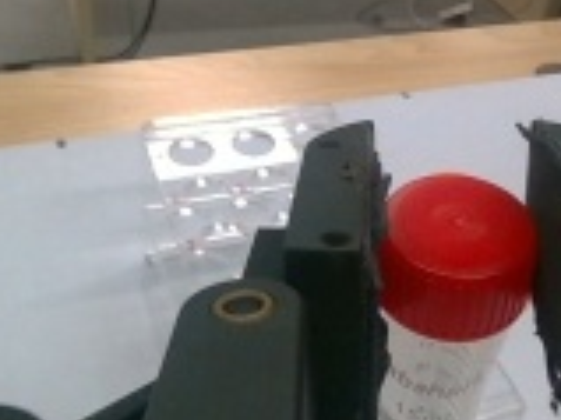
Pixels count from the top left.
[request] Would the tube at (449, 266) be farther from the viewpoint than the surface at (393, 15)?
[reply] Nope
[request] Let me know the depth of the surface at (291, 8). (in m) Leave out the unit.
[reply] 2.007
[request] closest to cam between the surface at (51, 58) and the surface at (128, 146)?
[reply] surface at (128, 146)
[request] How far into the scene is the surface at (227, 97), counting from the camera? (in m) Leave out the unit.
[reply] 0.481
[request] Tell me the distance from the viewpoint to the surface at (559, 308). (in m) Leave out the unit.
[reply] 0.086
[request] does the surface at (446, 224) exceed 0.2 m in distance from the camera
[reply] Nope
